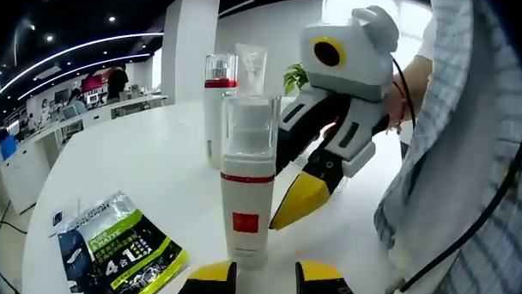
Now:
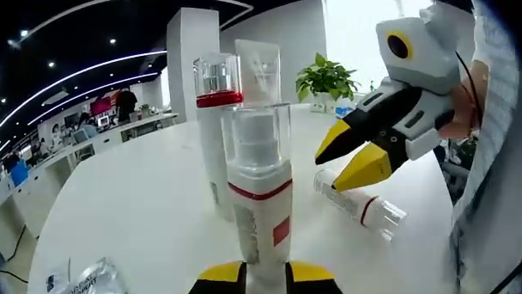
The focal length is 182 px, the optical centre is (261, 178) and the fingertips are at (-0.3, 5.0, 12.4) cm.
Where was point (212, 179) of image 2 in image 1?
[209, 138]
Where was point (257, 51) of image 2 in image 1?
[251, 52]
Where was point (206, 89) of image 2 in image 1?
[213, 76]
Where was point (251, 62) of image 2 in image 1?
[244, 60]
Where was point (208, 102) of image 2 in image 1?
[213, 85]
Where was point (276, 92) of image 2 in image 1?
[259, 84]
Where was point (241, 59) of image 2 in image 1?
[238, 58]
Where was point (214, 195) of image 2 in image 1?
[208, 151]
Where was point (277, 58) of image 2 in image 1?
[265, 58]
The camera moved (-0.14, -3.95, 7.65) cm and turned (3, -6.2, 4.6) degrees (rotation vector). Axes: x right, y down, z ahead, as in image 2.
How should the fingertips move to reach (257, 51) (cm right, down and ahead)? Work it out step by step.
In image 1: (251, 52)
Lens distortion: too large to triangulate
Depth by eye ~ 15.9 cm
Right of the camera ~ -0.4 cm
Down from the camera ~ -13.5 cm
From the fingertips = (right, down, depth) - fingertips = (-0.4, -13.5, 15.9) - (-0.3, 5.0, 12.4) = (-0.1, -18.5, 3.5) cm
Between the fingers? no
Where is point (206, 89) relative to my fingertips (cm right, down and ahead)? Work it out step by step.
In image 1: (213, 76)
Lens distortion: too large to triangulate
Depth by eye ~ 14.4 cm
Right of the camera ~ -5.0 cm
Down from the camera ~ -7.9 cm
From the fingertips = (right, down, depth) - fingertips = (-5.0, -7.9, 14.4) - (-0.3, 5.0, 12.4) = (-4.7, -12.9, 2.0) cm
Between the fingers? no
